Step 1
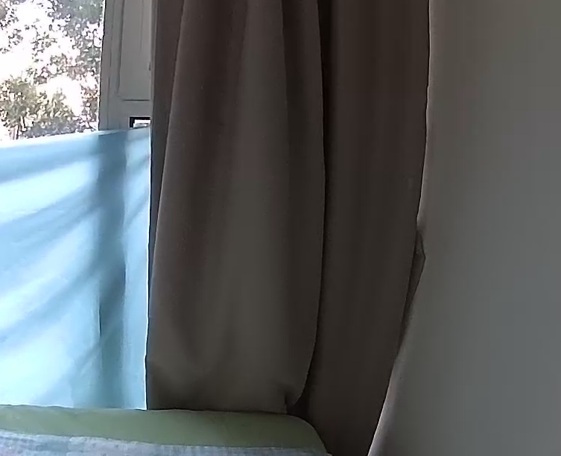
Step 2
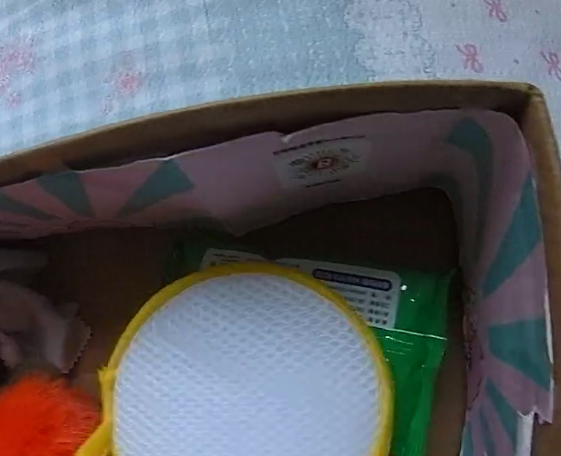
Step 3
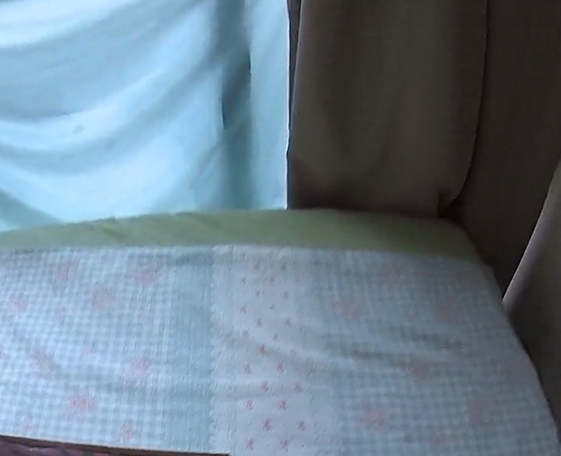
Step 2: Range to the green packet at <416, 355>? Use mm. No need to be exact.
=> Depth: 167 mm.
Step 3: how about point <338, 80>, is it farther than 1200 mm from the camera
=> No
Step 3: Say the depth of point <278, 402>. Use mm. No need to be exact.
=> About 619 mm from the camera.
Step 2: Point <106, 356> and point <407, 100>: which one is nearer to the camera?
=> Should be point <407, 100>.
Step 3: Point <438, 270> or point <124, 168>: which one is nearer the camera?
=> Point <438, 270>, I think.
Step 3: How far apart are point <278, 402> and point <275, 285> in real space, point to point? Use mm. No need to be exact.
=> approx 227 mm
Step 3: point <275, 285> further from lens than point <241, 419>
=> Yes
